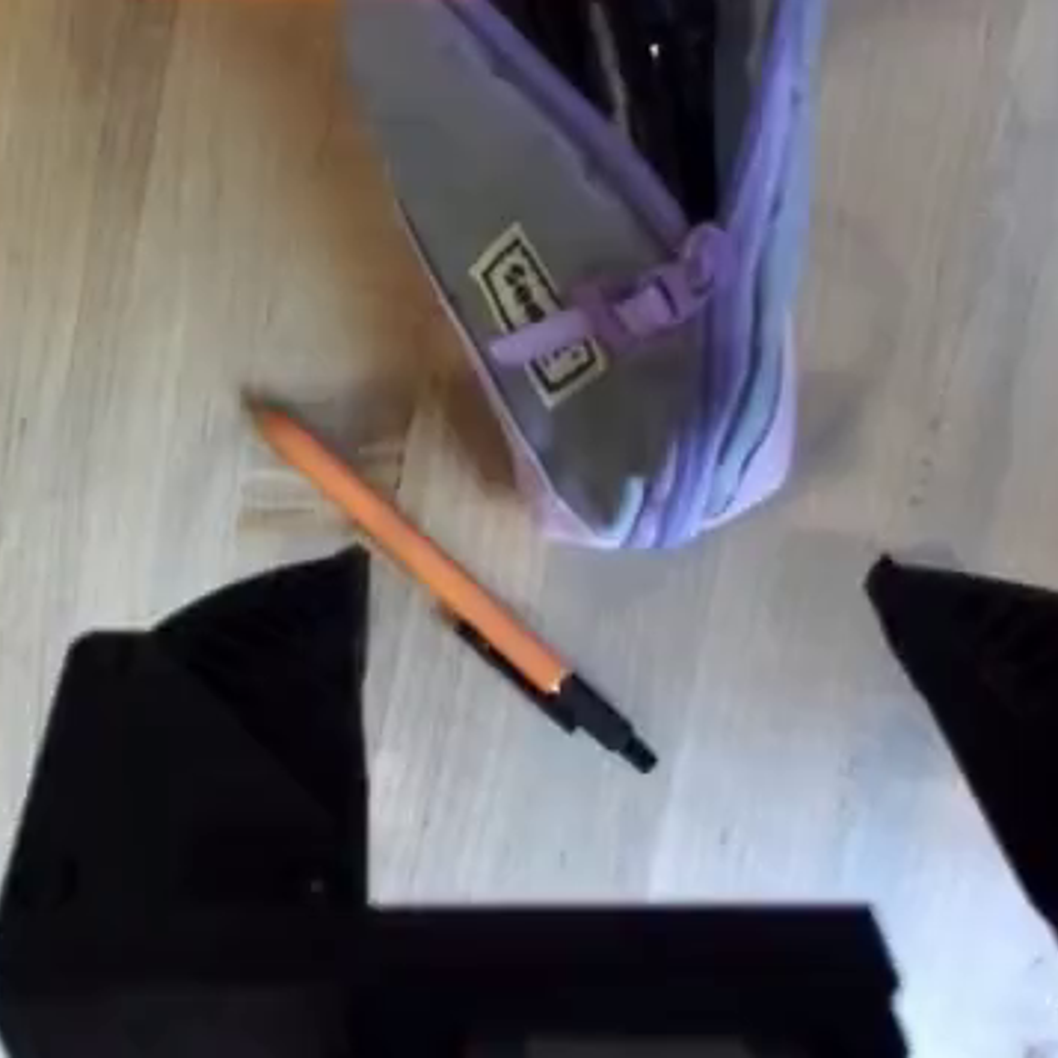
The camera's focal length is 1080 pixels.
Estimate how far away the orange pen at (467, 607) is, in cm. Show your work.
Physical size ≈ 15.4 cm
Edge pixels: (247, 408), (645, 768)
Size in pixels = √((645 − 247)² + (768 − 408)²) = 537 px
Depth = focal length × physical size ÷ size in pixels = 1080 × 15.4 ÷ 537 = 31.0 cm
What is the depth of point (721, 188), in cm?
22.4
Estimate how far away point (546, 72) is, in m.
0.230
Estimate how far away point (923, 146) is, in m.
0.290
